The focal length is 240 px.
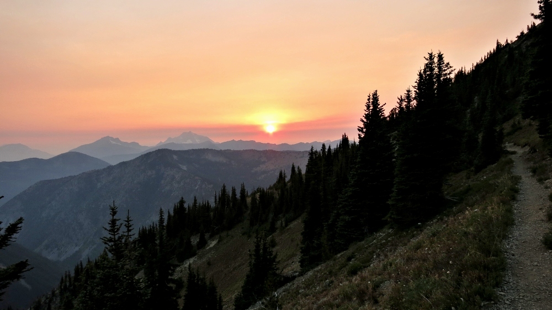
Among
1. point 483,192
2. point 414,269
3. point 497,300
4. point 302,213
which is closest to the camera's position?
point 497,300

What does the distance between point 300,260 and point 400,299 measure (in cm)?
2532

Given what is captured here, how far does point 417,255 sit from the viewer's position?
41.7ft

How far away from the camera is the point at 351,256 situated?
20.9 metres

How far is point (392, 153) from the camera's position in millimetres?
27719

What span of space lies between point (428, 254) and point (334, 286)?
6.30 m

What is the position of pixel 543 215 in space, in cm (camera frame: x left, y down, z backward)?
(-1328, 303, -1204)

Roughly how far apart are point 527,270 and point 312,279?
50.2 feet

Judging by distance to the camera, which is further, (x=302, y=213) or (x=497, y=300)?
(x=302, y=213)

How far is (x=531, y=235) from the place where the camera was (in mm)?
10547

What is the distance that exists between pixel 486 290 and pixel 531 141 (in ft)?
106

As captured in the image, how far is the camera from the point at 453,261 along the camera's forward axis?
9883mm

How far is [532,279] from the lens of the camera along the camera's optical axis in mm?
7844

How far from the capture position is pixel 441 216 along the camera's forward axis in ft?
61.9

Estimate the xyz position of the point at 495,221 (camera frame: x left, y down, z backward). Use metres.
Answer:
(-10.85, 3.29, -11.99)

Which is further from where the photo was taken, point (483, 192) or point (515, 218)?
point (483, 192)

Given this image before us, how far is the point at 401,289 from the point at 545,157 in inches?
904

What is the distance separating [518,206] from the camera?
46.2 feet

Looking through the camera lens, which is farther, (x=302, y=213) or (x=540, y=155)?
(x=302, y=213)

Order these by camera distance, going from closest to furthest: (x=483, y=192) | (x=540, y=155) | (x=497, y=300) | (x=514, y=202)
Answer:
(x=497, y=300) → (x=514, y=202) → (x=483, y=192) → (x=540, y=155)

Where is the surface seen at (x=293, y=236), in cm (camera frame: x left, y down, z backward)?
(-382, 1802, -5331)

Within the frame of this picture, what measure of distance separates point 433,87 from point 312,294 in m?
20.8

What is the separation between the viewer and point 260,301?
83.3 feet
